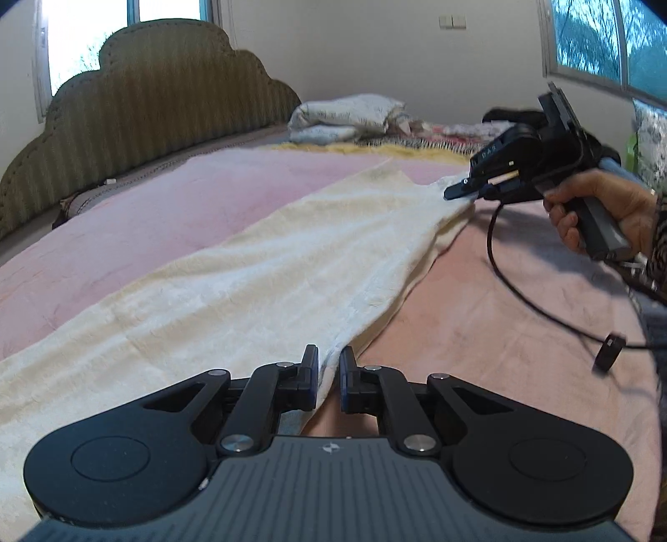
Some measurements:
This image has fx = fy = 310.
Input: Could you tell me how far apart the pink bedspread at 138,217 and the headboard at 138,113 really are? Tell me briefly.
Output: Best guess: 115.1 cm.
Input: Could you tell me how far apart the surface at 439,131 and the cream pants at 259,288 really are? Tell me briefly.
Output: Best guess: 102.8 cm.
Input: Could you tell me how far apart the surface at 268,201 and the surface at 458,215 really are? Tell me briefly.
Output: Best guess: 22.0 cm.
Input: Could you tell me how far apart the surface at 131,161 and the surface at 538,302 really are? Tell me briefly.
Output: Best guess: 154.7 cm.
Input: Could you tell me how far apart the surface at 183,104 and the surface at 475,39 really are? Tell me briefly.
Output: Best guess: 163.6 cm.
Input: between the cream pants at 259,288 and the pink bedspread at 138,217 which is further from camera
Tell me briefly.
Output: Looks like the pink bedspread.
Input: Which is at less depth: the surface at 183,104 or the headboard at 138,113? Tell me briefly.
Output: The headboard at 138,113.
